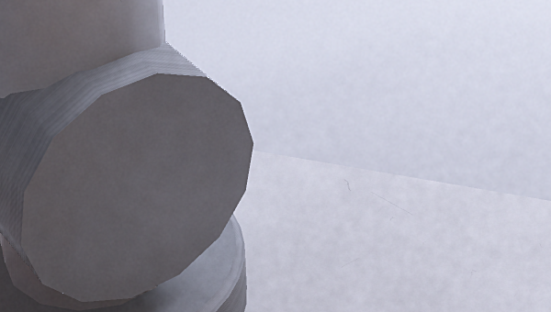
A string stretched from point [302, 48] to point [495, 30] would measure 12.3 cm.
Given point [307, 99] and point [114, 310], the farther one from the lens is point [307, 99].
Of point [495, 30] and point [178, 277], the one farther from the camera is point [495, 30].
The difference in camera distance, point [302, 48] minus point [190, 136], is 27.8 cm.
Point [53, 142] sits 44.4 cm from the camera.
